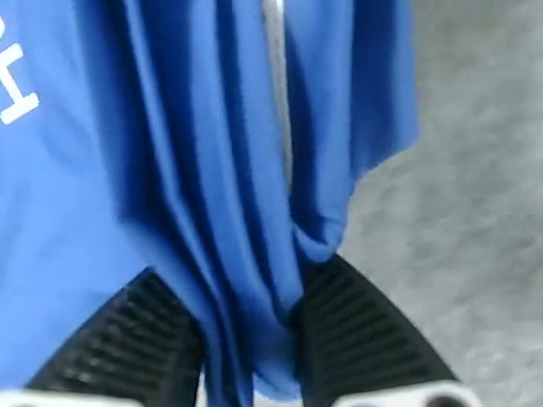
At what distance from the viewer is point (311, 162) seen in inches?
5.14

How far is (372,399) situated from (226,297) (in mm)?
48

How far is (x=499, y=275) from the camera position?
0.183 metres

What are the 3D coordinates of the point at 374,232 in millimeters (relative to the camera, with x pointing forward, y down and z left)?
(179, 10, -36)

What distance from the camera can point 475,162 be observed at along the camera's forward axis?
0.168 meters

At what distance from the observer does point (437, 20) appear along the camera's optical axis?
6.02 inches

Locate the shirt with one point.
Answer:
(93, 132)

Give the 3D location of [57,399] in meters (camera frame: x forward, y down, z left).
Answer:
(0.079, 0.028, 0.031)

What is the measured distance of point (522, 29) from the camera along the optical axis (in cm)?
15.2

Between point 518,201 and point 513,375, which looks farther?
point 513,375

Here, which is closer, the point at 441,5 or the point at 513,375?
the point at 441,5

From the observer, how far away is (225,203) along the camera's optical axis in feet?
0.395

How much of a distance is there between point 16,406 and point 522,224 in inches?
6.18

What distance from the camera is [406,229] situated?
17.8 centimetres

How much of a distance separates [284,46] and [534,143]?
0.091m

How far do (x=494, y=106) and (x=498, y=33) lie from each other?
0.86 inches

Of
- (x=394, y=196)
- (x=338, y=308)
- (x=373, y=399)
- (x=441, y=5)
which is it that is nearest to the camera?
(x=373, y=399)

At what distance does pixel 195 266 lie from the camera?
0.391ft
